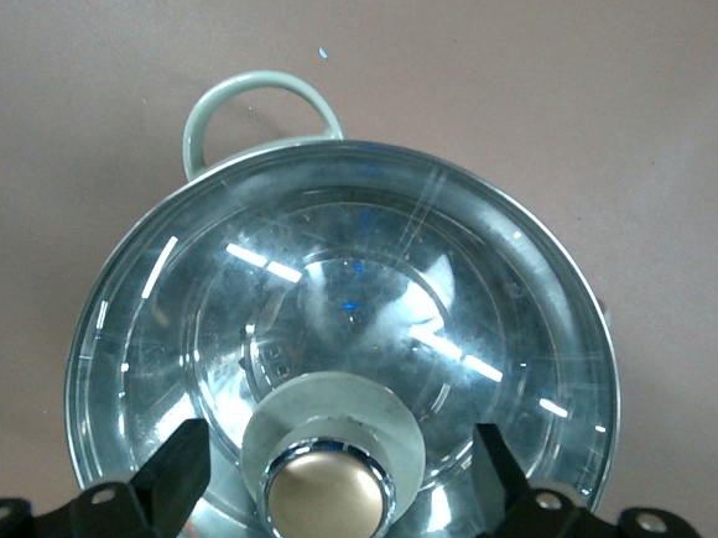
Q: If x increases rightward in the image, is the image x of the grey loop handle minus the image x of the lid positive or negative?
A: negative
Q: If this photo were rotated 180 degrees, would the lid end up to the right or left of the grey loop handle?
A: left
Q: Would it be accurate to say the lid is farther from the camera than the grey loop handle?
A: yes
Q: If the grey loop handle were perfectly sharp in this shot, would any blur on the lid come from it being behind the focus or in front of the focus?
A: behind the focus
